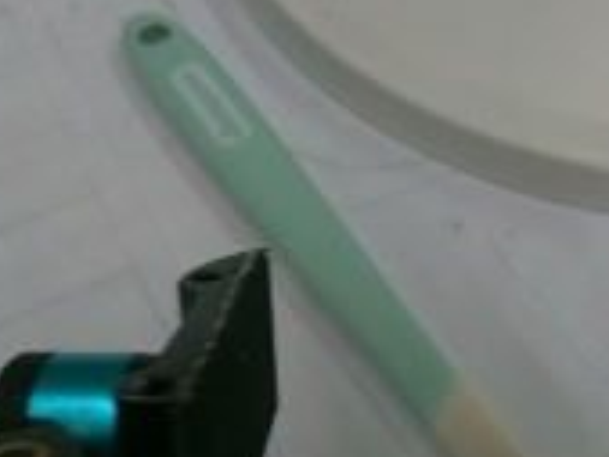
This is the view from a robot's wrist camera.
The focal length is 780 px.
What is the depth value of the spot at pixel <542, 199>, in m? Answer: 0.148 meters
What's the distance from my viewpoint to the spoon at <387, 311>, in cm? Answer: 13.3 centimeters
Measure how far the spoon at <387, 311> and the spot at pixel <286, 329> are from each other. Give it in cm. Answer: 1.8 centimeters
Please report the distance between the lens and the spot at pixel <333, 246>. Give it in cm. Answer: 14.1 centimeters
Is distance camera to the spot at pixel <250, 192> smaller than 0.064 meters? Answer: no
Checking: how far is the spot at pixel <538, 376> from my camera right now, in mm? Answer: 127 millimeters
